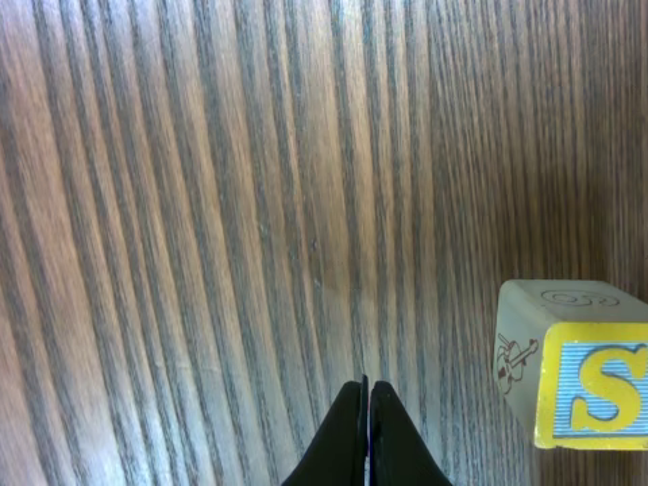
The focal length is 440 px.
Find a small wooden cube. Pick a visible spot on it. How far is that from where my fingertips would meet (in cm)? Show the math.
Where the fingertips would meet: pixel (367, 402), depth ≈ 9.5 cm
Small wooden cube: pixel (586, 359), depth ≈ 9.0 cm
Forward = object depth − fingertip depth = 9.0 − 9.5 = -0.5 cm
Right of the fingertips ≈ 4.5 cm
Down from the fingertips ≈ -1.1 cm
Straight-line distance = √(forward² + right² + down²) = √((-0.5)² + 4.5² + (-1.1)²) = 4.7 cm
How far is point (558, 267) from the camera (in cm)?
11.6
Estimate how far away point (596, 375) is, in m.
0.09
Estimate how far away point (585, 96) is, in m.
0.11
